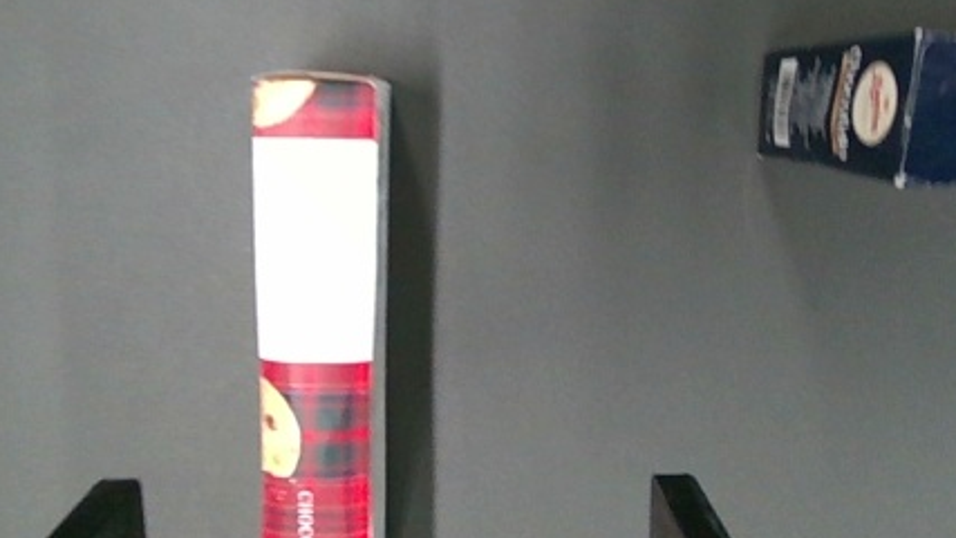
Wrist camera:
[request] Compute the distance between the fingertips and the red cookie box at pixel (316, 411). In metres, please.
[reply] 0.131
